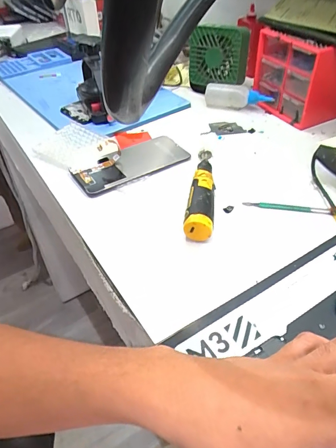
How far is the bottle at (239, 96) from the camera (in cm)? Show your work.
Edges: (204, 94), (274, 100)
Physical size across the view ≈ 12.3 cm
Size in pixels = √((274 − 204)² + (100 − 94)²) = 70 px
Focal length ≈ 370 px
Depth = focal length × physical size ÷ size in pixels = 370 × 12.3 ÷ 70 = 65.0 cm
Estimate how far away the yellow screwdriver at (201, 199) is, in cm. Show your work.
Edges: (201, 157), (198, 242)
Physical size across the view ≈ 10.6 cm
Size in pixels = √((201 − 198)² + (242 − 157)²) = 85 px
Depth = focal length × physical size ÷ size in pixels = 370 × 10.6 ÷ 85 = 46.1 cm
